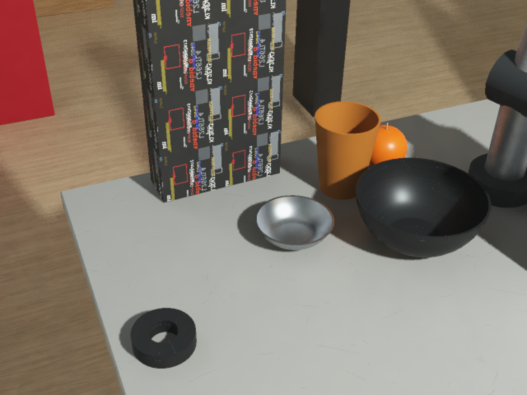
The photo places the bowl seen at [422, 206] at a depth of 942 millimeters.
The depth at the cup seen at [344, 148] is 908 millimeters.
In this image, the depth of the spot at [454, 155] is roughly 1065 millimeters.
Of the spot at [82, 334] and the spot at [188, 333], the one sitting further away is the spot at [82, 334].
